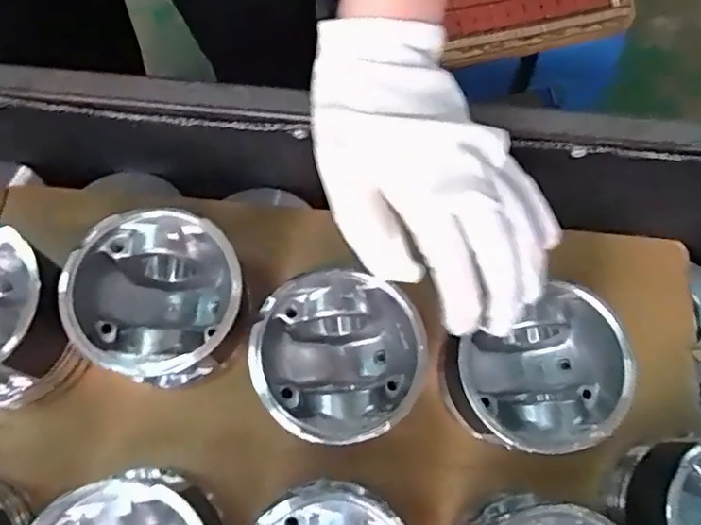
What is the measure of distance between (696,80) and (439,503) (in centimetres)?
122.1

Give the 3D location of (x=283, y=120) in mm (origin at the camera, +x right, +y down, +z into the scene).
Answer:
(-39, -84, 356)

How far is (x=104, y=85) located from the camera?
0.357 meters

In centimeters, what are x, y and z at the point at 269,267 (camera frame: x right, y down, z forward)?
(-6.7, 0.4, 49.9)

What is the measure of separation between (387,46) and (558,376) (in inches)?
10.86

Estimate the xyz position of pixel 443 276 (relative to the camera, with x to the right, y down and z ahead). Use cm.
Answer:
(4.7, 0.7, 30.5)

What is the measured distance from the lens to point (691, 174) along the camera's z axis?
1.508ft

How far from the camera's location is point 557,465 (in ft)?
1.525

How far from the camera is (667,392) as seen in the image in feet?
1.593

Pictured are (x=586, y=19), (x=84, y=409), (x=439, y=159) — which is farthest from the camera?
(x=586, y=19)

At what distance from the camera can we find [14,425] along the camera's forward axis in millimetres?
447

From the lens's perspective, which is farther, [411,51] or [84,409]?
[84,409]

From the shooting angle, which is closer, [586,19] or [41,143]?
[41,143]

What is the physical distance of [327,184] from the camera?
0.304m

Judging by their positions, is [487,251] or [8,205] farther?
[8,205]

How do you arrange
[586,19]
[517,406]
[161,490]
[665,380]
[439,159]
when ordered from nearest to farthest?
[439,159] < [161,490] < [517,406] < [665,380] < [586,19]

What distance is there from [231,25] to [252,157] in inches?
6.53

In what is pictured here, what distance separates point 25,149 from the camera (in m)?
0.524

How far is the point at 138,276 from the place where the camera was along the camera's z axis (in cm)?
43.9

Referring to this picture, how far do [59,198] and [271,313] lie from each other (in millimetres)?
245

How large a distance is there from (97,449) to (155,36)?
87.0cm

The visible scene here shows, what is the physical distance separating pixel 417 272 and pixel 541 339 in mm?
165

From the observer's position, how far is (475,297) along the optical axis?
312mm
